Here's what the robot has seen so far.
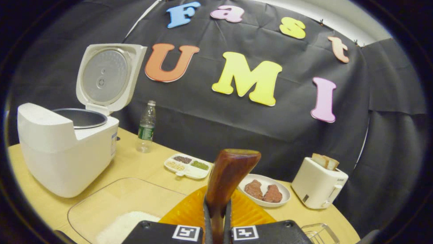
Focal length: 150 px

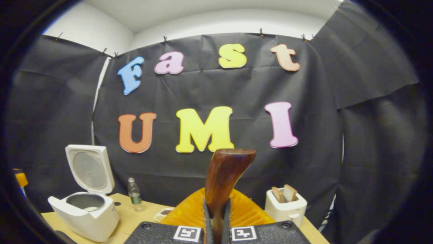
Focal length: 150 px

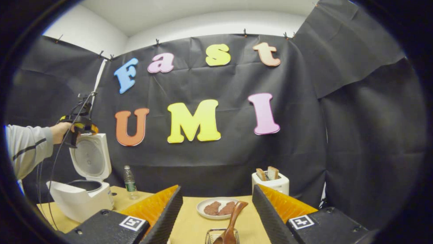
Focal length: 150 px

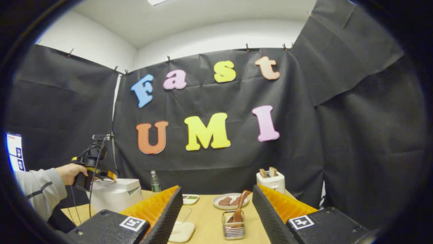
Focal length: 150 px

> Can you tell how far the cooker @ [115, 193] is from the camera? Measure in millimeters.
approximately 388 millimeters
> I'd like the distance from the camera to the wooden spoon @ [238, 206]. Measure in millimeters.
approximately 413 millimeters
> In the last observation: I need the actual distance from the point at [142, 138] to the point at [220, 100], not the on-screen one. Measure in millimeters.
approximately 801 millimeters
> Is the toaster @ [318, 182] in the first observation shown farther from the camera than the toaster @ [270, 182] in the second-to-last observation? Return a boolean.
false
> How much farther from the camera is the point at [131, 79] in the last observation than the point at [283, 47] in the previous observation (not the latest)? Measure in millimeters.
268 millimeters
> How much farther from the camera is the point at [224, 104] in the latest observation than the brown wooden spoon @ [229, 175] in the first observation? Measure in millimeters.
1089 millimeters
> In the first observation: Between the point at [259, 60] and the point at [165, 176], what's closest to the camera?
the point at [165, 176]
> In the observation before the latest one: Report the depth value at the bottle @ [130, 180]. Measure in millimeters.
approximately 604 millimeters
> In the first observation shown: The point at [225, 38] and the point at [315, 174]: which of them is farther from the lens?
the point at [225, 38]
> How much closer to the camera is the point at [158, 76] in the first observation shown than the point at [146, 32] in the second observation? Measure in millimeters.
628 millimeters
